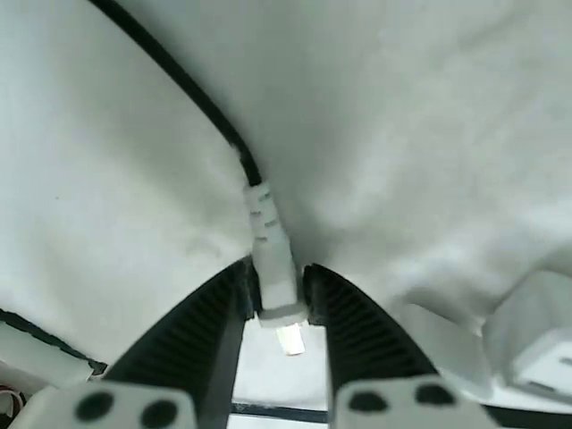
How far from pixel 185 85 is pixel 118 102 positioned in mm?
21

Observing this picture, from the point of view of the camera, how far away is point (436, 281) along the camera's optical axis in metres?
0.116

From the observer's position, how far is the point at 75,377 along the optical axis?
0.671 feet

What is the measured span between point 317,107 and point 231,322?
0.058m

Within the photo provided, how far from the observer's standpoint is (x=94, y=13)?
0.088 metres

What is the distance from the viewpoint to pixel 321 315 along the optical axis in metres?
0.106

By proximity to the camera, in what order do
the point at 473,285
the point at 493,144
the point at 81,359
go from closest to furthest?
the point at 493,144 → the point at 473,285 → the point at 81,359

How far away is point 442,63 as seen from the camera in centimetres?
7.8

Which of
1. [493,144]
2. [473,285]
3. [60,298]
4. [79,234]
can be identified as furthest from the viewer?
[60,298]

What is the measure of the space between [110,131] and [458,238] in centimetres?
9.6

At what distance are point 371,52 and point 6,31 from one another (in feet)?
0.284

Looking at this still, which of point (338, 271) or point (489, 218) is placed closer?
point (489, 218)

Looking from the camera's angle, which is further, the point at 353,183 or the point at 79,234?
the point at 79,234

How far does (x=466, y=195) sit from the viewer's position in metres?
0.096

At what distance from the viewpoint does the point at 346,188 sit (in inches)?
4.03

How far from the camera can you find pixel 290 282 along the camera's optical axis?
0.117 metres

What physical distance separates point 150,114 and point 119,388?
63 millimetres

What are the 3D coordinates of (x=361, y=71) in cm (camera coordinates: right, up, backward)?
(1.4, 2.9, -8.3)

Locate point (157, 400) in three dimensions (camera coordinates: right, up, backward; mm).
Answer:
(-24, -33, -72)

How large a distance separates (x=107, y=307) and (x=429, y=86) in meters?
0.151

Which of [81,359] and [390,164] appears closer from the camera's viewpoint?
[390,164]

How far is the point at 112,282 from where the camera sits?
0.511ft

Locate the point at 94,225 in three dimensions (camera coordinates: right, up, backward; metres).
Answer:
(-0.067, -0.004, -0.136)
